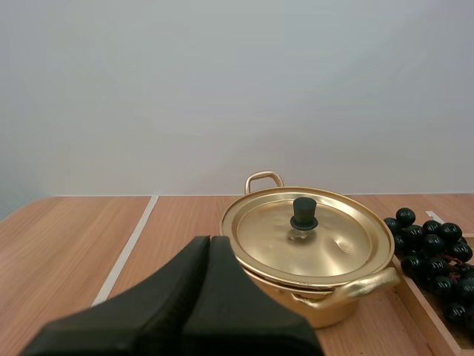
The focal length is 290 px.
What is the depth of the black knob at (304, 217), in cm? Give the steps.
True span ≈ 3.2 cm
Edges: (304, 197), (304, 230)
Span in the image = 230 − 197 = 33 px
Distance from the camera = focal length × true span / span in the image = 290 × 3.2 / 33 = 28.1 cm
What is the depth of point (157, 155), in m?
0.475
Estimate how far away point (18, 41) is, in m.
0.399
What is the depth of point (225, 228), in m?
0.292
